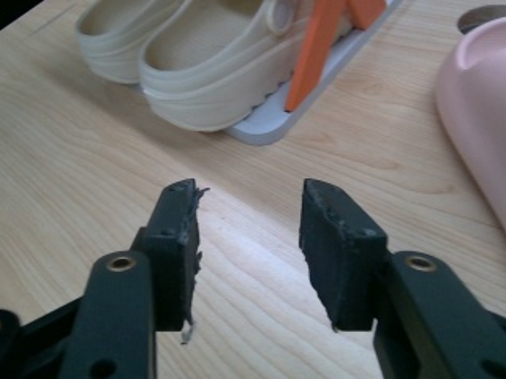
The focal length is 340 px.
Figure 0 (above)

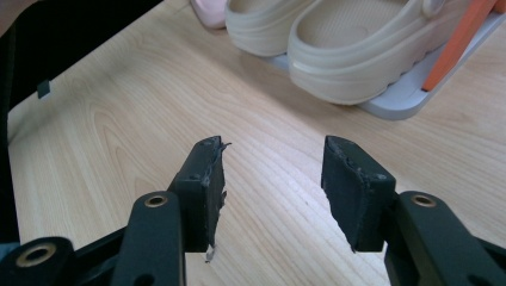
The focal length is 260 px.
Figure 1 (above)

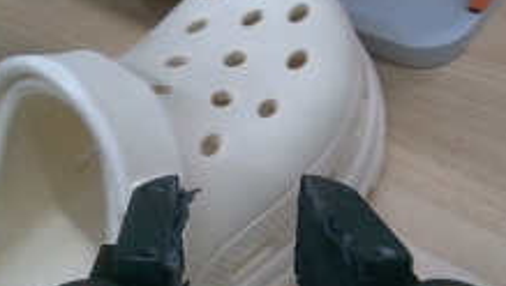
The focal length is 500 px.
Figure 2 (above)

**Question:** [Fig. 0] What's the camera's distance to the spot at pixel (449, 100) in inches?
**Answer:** 8.8

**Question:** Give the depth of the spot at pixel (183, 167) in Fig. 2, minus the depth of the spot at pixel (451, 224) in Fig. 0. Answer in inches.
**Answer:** -2.7

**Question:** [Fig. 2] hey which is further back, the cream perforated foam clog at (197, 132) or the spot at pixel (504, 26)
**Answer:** spot at pixel (504, 26)

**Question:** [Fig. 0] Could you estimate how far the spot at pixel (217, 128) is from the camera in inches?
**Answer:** 9.8

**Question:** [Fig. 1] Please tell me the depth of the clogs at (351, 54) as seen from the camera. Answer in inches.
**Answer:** 7.1

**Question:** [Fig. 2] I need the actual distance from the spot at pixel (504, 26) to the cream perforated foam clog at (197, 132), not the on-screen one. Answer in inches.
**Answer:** 6.8

